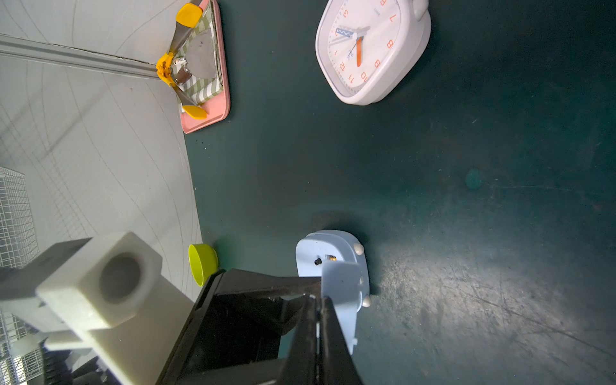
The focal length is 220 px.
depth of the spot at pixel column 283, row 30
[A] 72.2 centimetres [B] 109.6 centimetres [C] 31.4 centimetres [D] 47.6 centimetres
C
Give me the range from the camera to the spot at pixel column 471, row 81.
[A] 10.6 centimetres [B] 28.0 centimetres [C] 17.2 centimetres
C
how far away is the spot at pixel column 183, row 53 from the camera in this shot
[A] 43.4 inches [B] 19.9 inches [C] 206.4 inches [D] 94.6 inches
B
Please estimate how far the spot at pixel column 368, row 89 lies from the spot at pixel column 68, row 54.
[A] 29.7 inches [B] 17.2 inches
A
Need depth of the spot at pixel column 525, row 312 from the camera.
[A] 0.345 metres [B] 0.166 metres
B
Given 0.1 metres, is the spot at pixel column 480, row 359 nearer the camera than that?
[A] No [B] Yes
A
